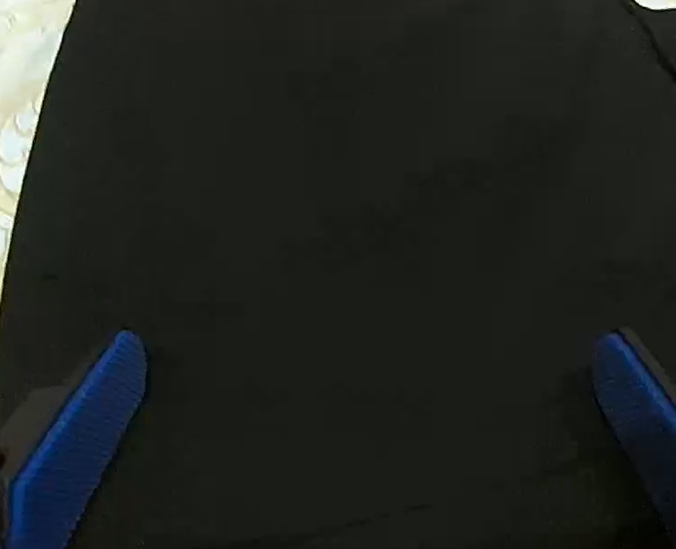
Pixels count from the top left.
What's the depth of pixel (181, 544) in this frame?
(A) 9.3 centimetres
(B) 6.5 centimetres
(A)
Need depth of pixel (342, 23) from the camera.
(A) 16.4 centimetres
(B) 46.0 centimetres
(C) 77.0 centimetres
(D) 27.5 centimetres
(A)
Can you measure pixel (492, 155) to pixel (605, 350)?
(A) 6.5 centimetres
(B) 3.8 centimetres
(A)
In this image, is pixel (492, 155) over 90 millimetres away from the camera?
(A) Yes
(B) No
(A)
